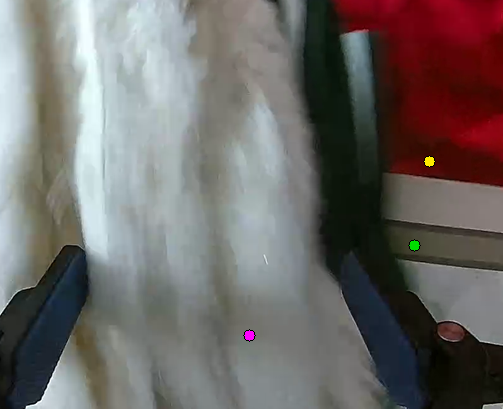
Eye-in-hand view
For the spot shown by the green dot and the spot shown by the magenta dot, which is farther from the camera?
spot shown by the green dot
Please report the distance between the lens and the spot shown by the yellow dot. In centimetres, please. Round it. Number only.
17
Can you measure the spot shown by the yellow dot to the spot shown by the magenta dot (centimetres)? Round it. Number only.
12
